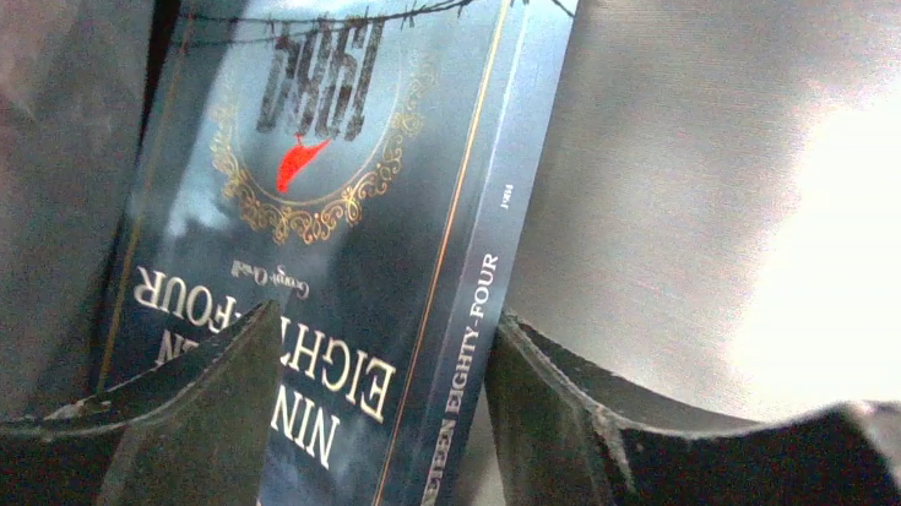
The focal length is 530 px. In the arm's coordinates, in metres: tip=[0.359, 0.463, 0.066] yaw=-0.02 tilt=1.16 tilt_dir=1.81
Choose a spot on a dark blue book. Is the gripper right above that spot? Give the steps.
Dark blue book: at (335, 163)
Spot straight below the gripper: (380, 310)
Gap right in the image ≈ -0.008 m
Gap up in the image ≈ 0.042 m
Image right, in the arm's axes = (cos(yaw), sin(yaw)) = (cos(-0.02), sin(-0.02)) = (1.000, -0.020)
Image up, in the arm's axes = (-sin(yaw), cos(yaw)) = (0.020, 1.000)
Move = gap right × image right + gap up × image up = -0.008 × (1.000, -0.020) + 0.042 × (0.020, 1.000) = (-0.007, 0.042) m
New position = tip + move = (0.359, 0.463) + (-0.007, 0.042) = (0.352, 0.505) m
Distance to move = √((-0.007)² + 0.042²) = 0.043 m
Lined up (within 0.02 m)? 0.043 ≥ 0.02, so no
